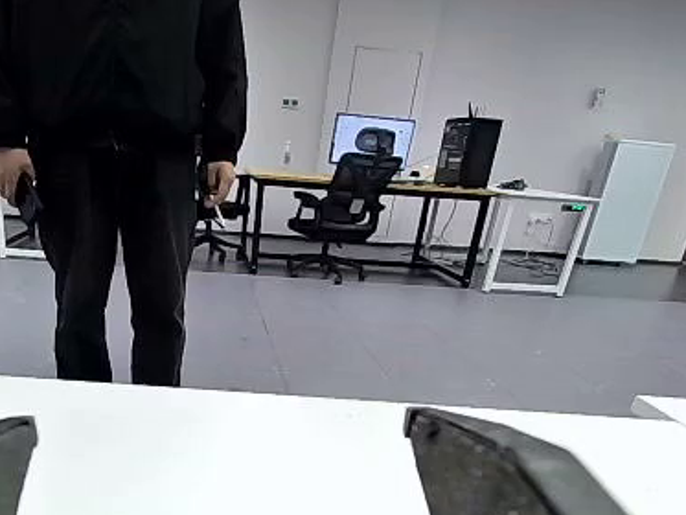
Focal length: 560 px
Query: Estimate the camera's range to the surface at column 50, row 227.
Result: 88.2 centimeters
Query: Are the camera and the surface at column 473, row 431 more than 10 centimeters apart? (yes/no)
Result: No
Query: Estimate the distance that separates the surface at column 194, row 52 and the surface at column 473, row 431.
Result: 95.7 centimeters
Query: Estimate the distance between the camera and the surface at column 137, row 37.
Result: 88.2 centimeters
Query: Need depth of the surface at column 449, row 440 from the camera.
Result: 8.5 centimeters
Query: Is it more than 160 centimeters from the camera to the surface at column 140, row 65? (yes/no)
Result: No
